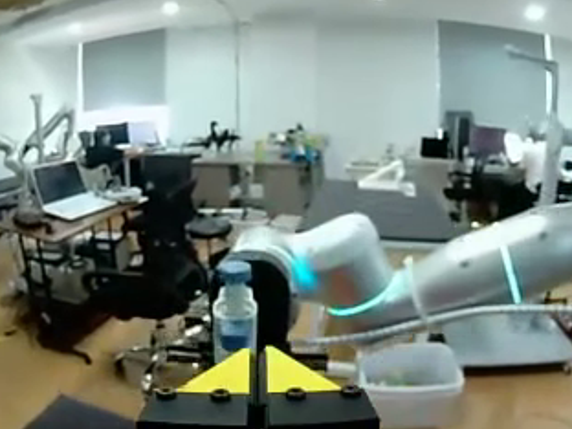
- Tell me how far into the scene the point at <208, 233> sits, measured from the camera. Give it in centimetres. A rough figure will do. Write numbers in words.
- two hundred thirty-seven centimetres
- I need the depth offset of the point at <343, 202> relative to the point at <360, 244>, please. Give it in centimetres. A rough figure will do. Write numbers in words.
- one hundred fifty-seven centimetres
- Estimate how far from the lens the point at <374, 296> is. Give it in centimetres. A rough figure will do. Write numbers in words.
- forty-six centimetres
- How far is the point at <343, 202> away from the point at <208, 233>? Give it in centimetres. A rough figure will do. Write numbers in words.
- eighty-seven centimetres
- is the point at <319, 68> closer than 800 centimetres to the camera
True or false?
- true
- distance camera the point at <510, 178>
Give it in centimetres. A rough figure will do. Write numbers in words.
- three hundred ninety-six centimetres
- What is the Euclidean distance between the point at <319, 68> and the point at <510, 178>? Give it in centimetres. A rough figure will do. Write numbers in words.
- two hundred sixty-nine centimetres
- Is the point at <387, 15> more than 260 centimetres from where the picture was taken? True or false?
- true
